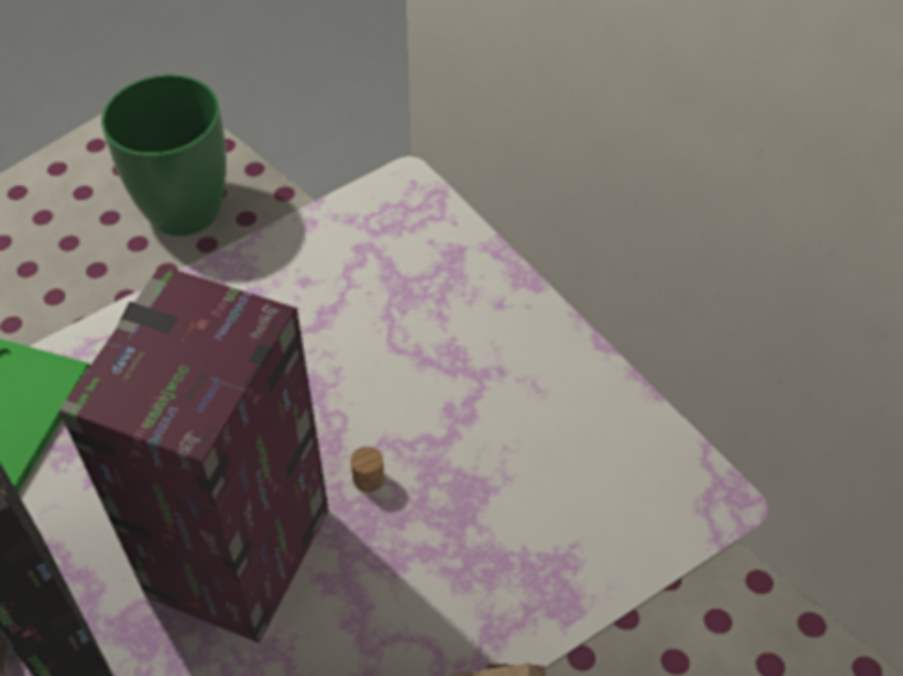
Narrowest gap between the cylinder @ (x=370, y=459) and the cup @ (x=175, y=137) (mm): 234
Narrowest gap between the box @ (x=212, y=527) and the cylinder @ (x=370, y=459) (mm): 23
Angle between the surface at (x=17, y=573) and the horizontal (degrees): 90
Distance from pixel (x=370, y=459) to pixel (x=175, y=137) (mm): 316
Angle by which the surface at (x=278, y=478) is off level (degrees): 90
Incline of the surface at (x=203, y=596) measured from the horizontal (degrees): 90
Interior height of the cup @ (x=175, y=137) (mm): 88
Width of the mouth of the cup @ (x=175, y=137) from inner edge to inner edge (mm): 78
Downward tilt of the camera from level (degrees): 52
